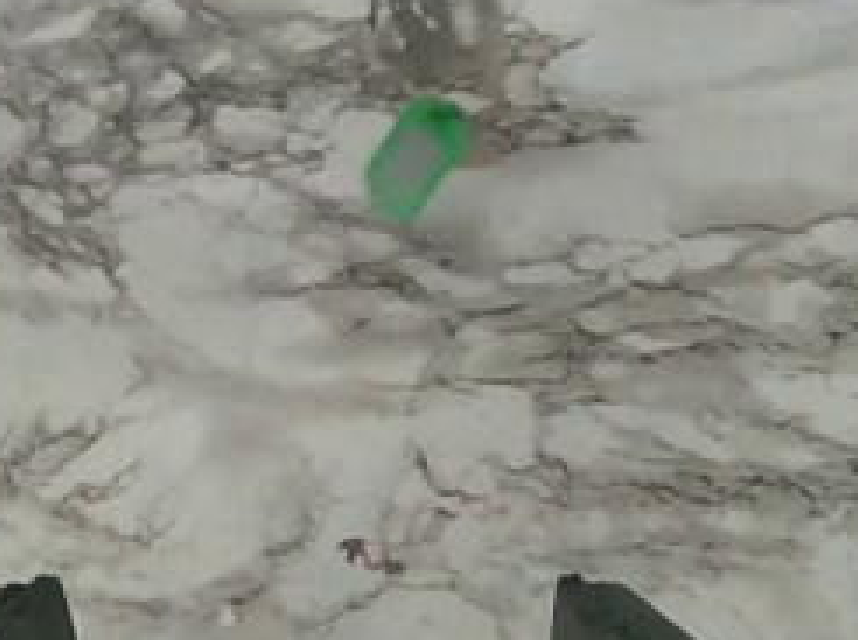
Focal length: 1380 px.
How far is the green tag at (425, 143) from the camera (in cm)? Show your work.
Actual size ≈ 4.6 cm
Edges: (378, 204), (456, 105)
Size in pixels = sqrt((456 - 378)^2 + (204 - 105)^2) = 126 px
Distance = focal length * actual size / size in pixels = 1380 * 4.6 / 126 = 50.4 cm
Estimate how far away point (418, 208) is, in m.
0.488
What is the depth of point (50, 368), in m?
0.526
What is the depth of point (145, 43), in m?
0.607
